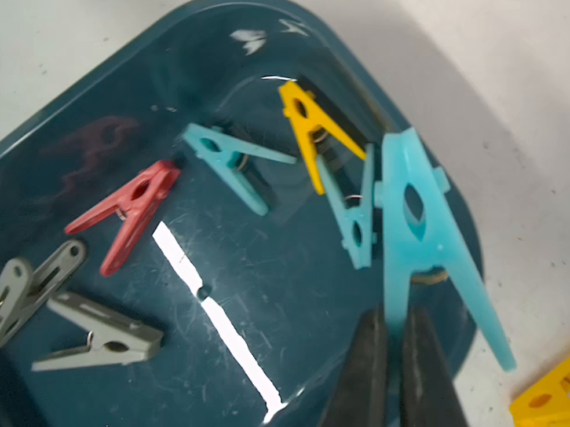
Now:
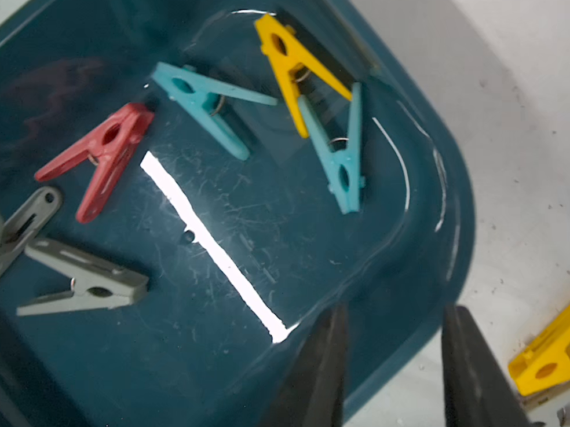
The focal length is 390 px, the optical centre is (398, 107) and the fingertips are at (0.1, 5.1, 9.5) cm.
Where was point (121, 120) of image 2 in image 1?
[151, 177]
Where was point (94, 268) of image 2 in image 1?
[112, 322]
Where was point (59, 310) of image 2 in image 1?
[74, 365]
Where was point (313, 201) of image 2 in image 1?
[326, 255]
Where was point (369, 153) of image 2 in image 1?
[381, 210]
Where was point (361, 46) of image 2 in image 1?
[375, 110]
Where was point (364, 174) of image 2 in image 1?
[376, 230]
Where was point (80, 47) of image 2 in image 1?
[118, 109]
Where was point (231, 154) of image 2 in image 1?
[250, 210]
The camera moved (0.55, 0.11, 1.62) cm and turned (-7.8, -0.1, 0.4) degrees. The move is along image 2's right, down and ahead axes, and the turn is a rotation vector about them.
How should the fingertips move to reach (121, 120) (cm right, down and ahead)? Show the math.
Same point in image 1: (151, 177)
Lens distortion: small
With the camera's turn undone = (151, 177) rotated by (7.8, 0.1, -0.4) degrees = (156, 125)
Disparity in x = 156 - 121 = 35 px
Pixels from centre = 156 - 398 = -242 px
Depth = (focal length * move right - pixels from centre * move ahead) / disparity = (390 * 0.55 - (-242) * 1.62) / 35 = (214.5 - (-392.04)) / 35 = 606.54 / 35 = 17.3 cm
Right of the camera = (x - centre x) * depth / focal length = (121 - 398) * 17.3 / 390 = -12.3 cm
Down from the camera = (y - centre y) * depth / focal length = (120 - 107) * 17.3 / 390 = 0.6 cm
Offset = (right, down, depth) - fingertips = (-12.3, 0.6, 17.3) - (0.1, 5.1, 9.5) = (-12.4, -4.5, 7.8) cm
Between the fingers? no
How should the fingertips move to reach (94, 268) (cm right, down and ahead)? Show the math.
Same point in image 1: (112, 322)
Lens distortion: small
With the camera's turn undone = (112, 322) rotated by (7.8, 0.1, -0.4) degrees = (132, 259)
Disparity in x = 132 - 94 = 38 px
Pixels from centre = 132 - 398 = -266 px
Depth = (focal length * move right - pixels from centre * move ahead) / disparity = (390 * 0.55 - (-266) * 1.62) / 38 = (214.5 - (-430.92)) / 38 = 645.42 / 38 = 17.0 cm
Right of the camera ~ -13.3 cm
Down from the camera ~ 6.6 cm
Offset = (right, down, depth) - fingertips = (-13.3, 6.6, 17.0) - (0.1, 5.1, 9.5) = (-13.4, 1.5, 7.5) cm
Between the fingers? no
